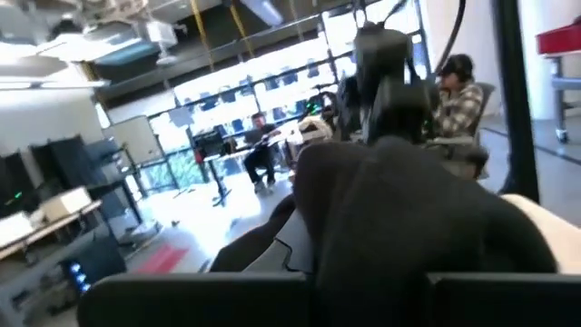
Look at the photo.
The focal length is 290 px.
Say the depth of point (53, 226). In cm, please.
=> The camera is separated from point (53, 226) by 280.5cm.
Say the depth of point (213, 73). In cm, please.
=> The camera is separated from point (213, 73) by 415.4cm.
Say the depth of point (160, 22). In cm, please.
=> The camera is separated from point (160, 22) by 380.1cm.
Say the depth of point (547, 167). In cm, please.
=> The camera is separated from point (547, 167) by 254.1cm.
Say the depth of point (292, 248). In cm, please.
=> The camera is separated from point (292, 248) by 7.1cm.
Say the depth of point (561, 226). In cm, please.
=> The camera is separated from point (561, 226) by 50.3cm.
